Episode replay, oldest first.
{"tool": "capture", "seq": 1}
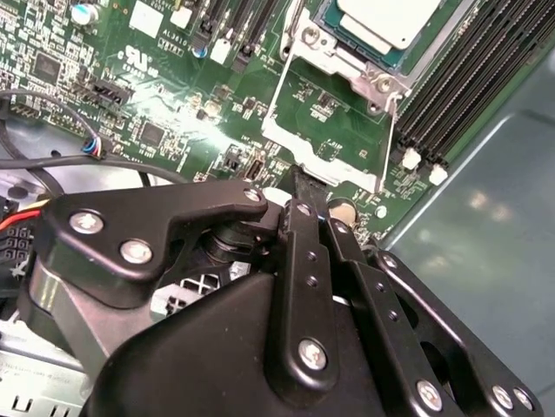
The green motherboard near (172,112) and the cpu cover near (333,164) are 9.3 cm apart.
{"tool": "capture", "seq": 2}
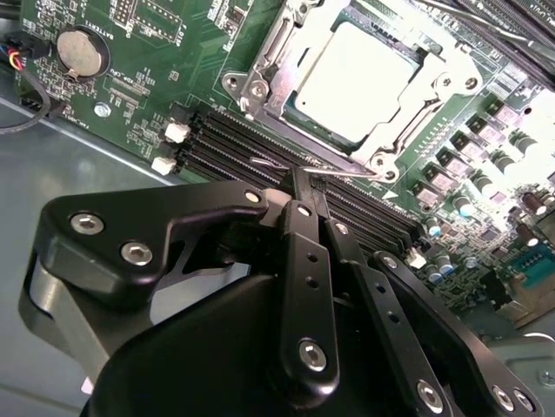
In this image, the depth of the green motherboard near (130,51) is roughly 15.7 cm.
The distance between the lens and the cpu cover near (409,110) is 15.7 cm.
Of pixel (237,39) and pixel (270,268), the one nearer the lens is pixel (270,268).
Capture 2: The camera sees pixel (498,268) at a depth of 21.5 cm.
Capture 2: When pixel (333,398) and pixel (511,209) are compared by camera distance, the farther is pixel (511,209).
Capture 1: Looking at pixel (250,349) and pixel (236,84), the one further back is pixel (236,84).
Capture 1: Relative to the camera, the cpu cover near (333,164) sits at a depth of 19.5 cm.
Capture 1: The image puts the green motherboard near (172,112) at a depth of 18.5 cm.
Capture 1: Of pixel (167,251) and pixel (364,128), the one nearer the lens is pixel (167,251).
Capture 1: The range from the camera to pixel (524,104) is 18.0 cm.
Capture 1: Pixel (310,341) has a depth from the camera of 6.7 cm.
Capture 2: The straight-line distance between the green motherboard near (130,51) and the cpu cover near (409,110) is 13.2 cm.
